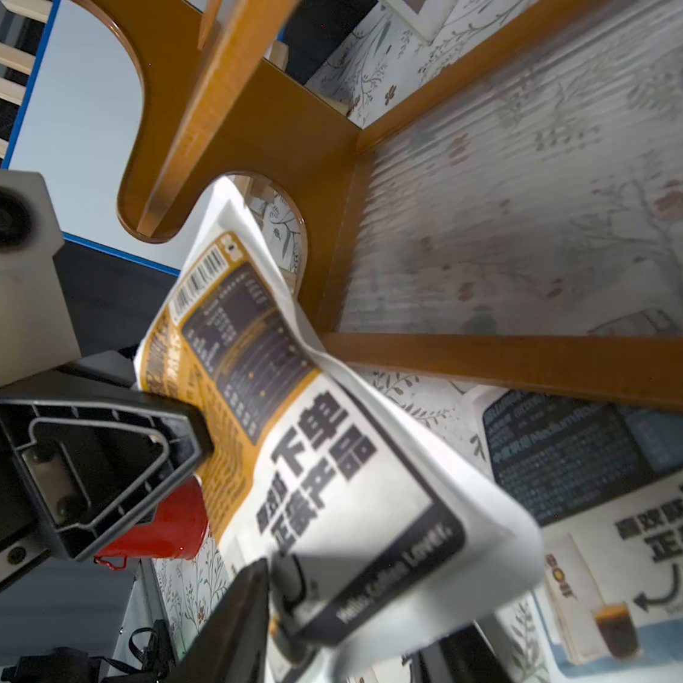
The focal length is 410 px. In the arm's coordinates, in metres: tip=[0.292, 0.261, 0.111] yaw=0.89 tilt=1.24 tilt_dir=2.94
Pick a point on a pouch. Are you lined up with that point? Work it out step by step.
Pouch: at (326, 451)
Going straight down, the gripper lands at: (568, 600)
Offset right in the picture ≈ 0.025 m (as if seen from straight overhead; perspective puts the point's pixel left of the landing spot)
Offset up in the picture ≈ 0.019 m
Picture right, in the arm's axes = (cos(yaw), sin(yaw)) = (cos(0.89), sin(0.89)) = (0.629, 0.777)
Picture up, in the arm's axes = (-sin(yaw), cos(yaw)) = (-0.777, 0.629)
Move = offset right × picture right + offset up × picture up = 0.025 × (0.629, 0.777) + 0.019 × (-0.777, 0.629) = (0.001, 0.031) m
New position = tip + move = (0.292, 0.261) + (0.001, 0.031) = (0.293, 0.292) m
Distance to move = √(0.001² + 0.031²) = 0.031 m
Lined up (within 0.02 m)? 0.031 ≥ 0.02, so no
